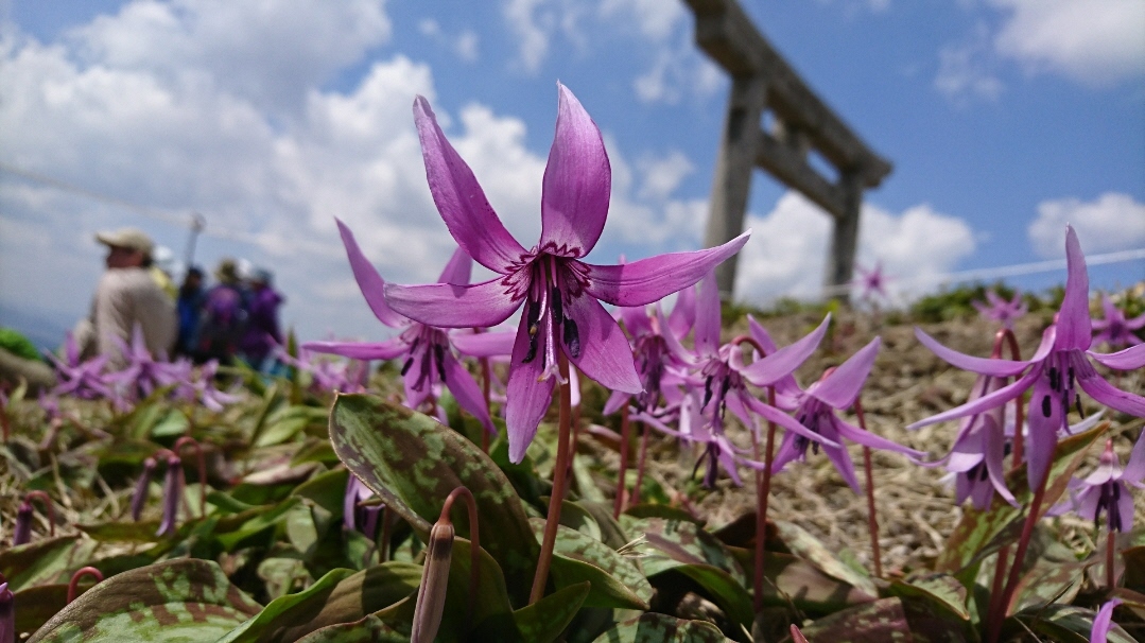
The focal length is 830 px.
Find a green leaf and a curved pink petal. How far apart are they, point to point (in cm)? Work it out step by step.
Green leaf: pixel (431, 478), depth ≈ 20.4 cm
Curved pink petal: pixel (462, 197), depth ≈ 16.2 cm
Offset across the image ≈ 6.4 cm
Depth offset = 20.4 − 16.2 = 4.2 cm
Total distance = √(offset across the image² + depth offset²) = √(6.4² + 4.2²) = 7.7 cm
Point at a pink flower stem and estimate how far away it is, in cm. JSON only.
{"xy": [556, 485], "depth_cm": 17.2}
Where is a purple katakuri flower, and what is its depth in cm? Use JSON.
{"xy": [542, 271], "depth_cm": 17.7}
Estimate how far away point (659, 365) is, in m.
0.260
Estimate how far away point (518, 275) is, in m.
0.180
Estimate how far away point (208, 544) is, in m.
0.278
